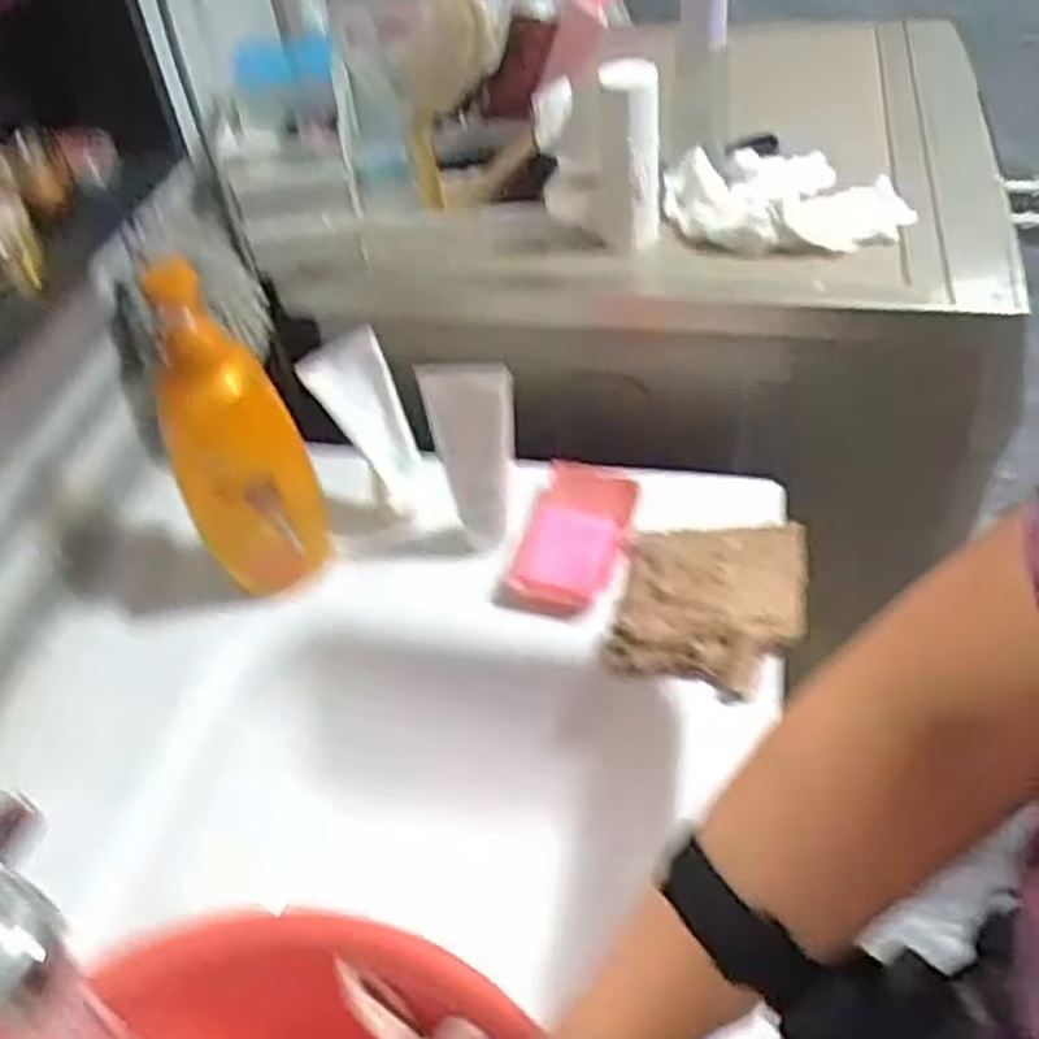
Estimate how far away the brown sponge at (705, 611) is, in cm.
69.4
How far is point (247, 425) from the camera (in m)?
0.62
